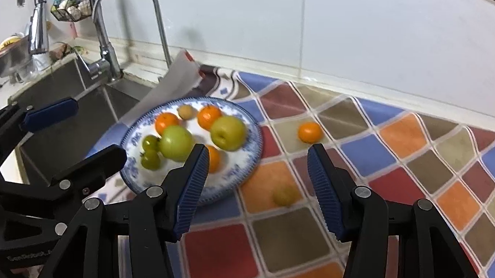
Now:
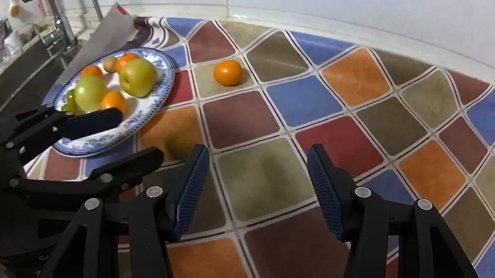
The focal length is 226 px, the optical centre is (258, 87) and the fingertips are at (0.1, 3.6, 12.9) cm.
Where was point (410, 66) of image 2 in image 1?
[444, 125]
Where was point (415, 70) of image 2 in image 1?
[447, 128]
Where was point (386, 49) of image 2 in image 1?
[427, 113]
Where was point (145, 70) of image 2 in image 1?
[240, 128]
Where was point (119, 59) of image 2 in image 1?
[201, 111]
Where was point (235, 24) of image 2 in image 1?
[310, 88]
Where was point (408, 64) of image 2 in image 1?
[442, 124]
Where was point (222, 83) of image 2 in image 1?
[304, 141]
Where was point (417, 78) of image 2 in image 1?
[447, 134]
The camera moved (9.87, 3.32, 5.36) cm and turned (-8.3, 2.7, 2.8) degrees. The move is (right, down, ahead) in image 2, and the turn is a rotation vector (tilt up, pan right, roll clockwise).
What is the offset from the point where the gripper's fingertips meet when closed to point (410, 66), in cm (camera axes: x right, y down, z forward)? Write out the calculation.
Same point in image 1: (444, 125)
Lens distortion: too large to triangulate
Depth by eye ≈ 23.2 cm
Right of the camera ≈ 18.8 cm
Down from the camera ≈ -2.7 cm
Offset = (right, down, depth) − fingertips = (18.8, -2.7, 23.2) − (0.1, 3.6, 12.9) = (18.7, -6.3, 10.3) cm
Between the fingers? no
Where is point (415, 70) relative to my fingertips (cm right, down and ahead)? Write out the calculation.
Same point in image 1: (447, 128)
Lens distortion: too large to triangulate
Depth by eye ≈ 22.9 cm
Right of the camera ≈ 19.4 cm
Down from the camera ≈ -2.1 cm
Offset = (right, down, depth) − fingertips = (19.4, -2.1, 22.9) − (0.1, 3.6, 12.9) = (19.3, -5.7, 10.0) cm
Between the fingers? no
